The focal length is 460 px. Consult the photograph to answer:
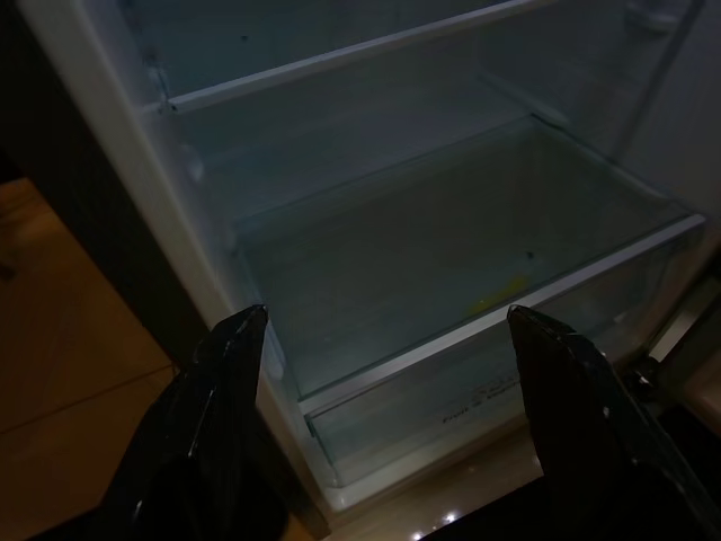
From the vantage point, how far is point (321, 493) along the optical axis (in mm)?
422

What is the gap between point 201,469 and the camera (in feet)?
0.217

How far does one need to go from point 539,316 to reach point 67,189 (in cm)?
15.4

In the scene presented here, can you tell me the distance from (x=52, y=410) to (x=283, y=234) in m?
0.584

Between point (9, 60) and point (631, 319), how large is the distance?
1.927 ft

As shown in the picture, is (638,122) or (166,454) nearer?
(166,454)

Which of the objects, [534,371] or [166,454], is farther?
[534,371]

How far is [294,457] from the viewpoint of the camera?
1.109 feet

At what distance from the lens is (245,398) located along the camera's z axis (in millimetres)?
91

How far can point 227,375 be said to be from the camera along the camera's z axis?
0.264ft

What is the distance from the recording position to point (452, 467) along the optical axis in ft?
1.919

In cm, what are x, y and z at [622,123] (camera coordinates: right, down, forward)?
(25.8, -14.7, 45.1)

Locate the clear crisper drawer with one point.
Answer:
(473, 293)

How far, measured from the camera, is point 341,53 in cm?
28.1

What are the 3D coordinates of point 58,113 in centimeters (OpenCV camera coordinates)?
(-9.4, -4.8, 14.0)

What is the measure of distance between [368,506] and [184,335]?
16.18 inches

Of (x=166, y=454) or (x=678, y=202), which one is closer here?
(x=166, y=454)

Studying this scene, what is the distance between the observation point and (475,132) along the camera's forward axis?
56.1 centimetres
